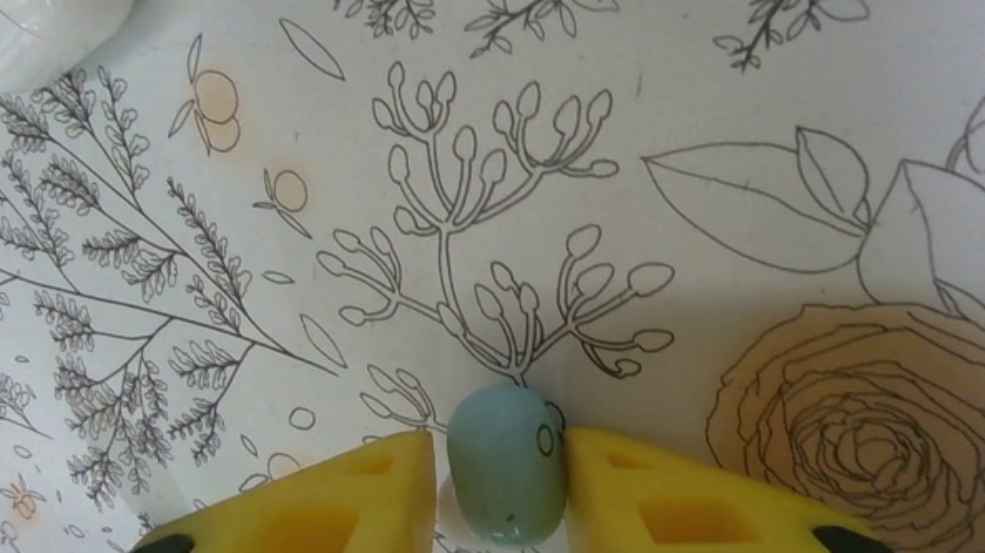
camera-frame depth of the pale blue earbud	3.5 inches
